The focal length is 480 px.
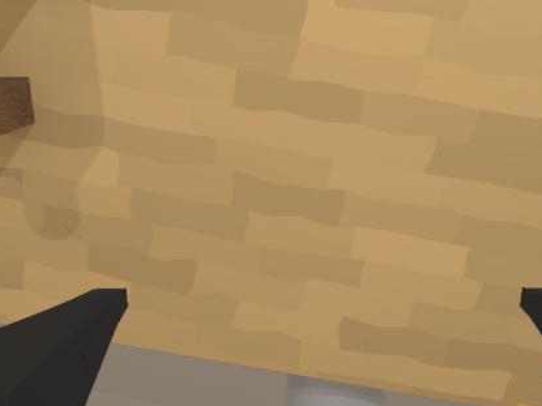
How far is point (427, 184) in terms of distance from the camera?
0.966 ft

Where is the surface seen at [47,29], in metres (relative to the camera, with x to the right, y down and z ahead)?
(-0.130, -0.101, 0.271)

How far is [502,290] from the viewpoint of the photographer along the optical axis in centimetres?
31.7

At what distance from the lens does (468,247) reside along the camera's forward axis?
1.010 feet

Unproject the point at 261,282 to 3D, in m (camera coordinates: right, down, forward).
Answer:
(-0.006, 0.052, 0.323)

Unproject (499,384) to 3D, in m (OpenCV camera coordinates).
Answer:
(0.157, 0.124, 0.343)

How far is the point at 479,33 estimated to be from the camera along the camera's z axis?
263 mm

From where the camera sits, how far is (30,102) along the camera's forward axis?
28.4cm

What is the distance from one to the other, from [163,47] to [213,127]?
5.4 centimetres

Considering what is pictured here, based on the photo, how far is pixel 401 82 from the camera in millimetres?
274

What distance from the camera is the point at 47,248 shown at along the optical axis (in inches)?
12.63

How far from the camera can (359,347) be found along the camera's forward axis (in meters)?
0.34

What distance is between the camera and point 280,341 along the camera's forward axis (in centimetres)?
33.8
